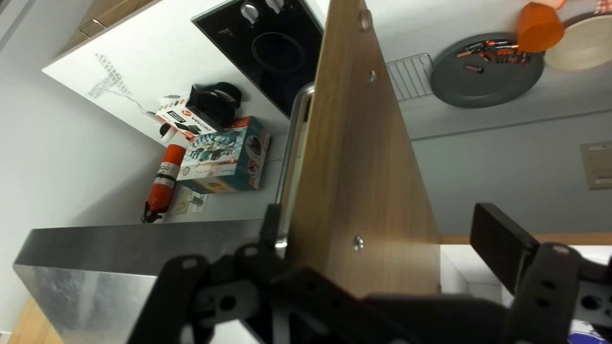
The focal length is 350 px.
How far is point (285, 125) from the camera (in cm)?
129.2
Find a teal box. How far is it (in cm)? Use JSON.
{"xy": [224, 157], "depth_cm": 125.4}
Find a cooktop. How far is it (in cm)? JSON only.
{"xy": [268, 48], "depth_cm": 94.3}
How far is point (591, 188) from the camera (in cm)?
77.5
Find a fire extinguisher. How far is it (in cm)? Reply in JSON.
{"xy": [165, 181], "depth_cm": 145.5}
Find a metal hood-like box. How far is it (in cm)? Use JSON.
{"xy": [143, 246], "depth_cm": 55.2}
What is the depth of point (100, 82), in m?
1.24
